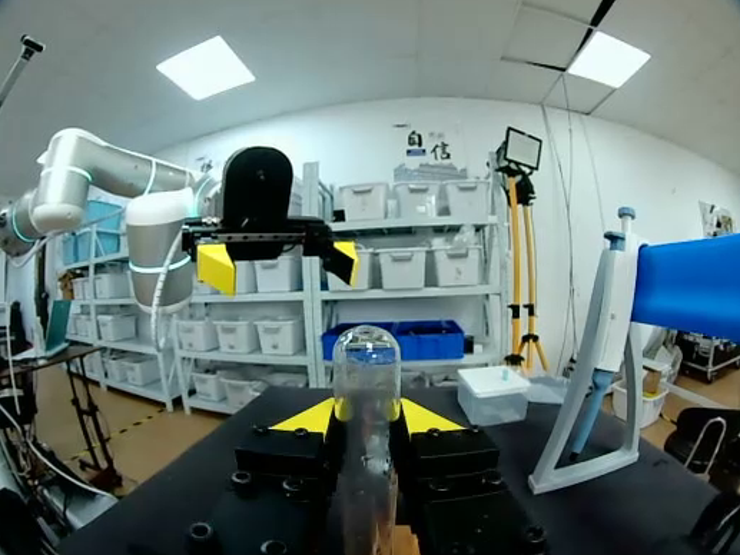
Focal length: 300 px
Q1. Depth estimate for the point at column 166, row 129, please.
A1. 2.299 m.

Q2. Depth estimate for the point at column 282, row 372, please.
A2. 2.119 m.

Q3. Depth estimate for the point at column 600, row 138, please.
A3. 2.125 m.

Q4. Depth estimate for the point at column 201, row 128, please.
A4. 2.455 m.

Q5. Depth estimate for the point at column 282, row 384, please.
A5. 1.947 m.

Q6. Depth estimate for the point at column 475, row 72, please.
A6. 1.898 m.

